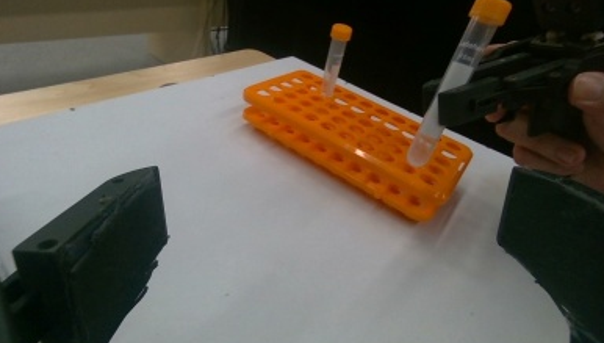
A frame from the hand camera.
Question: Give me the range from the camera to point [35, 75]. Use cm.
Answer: It's 169.6cm away.

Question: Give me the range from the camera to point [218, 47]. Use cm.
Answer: It's 185.1cm away.

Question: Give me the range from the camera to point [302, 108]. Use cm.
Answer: It's 37.6cm away.

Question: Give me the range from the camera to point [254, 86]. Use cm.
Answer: It's 39.5cm away.

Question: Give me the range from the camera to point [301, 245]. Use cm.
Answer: It's 28.5cm away.

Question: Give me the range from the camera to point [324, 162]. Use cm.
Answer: It's 35.5cm away.

